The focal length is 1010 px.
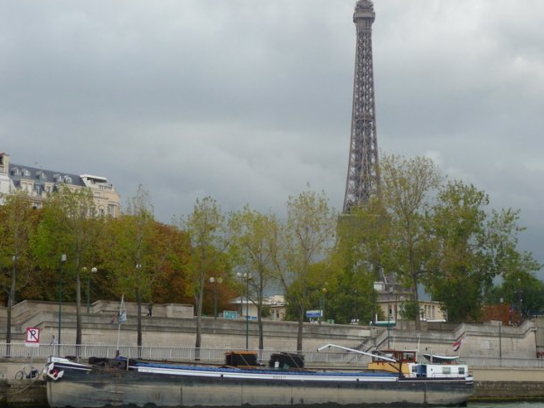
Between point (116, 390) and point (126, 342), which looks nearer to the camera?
point (116, 390)

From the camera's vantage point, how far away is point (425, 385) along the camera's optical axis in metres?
63.7

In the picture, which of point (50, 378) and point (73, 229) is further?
point (73, 229)

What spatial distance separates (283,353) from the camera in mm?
61816

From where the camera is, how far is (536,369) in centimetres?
7881

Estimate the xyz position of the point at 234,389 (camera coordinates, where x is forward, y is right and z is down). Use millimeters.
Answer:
(56835, -2118, 10491)

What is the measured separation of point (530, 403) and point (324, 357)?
15225 mm

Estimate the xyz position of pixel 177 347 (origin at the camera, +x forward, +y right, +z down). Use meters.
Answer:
(71.34, -6.69, 10.14)

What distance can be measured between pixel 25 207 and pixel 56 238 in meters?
6.32

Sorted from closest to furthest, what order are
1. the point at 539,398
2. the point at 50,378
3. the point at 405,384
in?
the point at 50,378
the point at 405,384
the point at 539,398

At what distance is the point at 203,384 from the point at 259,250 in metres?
22.5

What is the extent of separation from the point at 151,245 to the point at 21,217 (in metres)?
10.6

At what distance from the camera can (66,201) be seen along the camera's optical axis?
72.5 metres

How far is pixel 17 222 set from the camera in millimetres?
66910

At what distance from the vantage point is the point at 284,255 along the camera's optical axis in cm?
7851

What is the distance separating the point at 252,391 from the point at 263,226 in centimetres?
2238

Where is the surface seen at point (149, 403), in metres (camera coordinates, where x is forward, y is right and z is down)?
(54.20, -6.59, 10.73)

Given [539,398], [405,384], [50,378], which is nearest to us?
[50,378]

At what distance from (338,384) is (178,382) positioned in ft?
34.3

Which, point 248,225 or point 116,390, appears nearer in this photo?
point 116,390

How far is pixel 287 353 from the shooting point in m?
62.2

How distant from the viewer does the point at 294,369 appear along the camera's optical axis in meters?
60.4

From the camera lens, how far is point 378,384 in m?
61.5
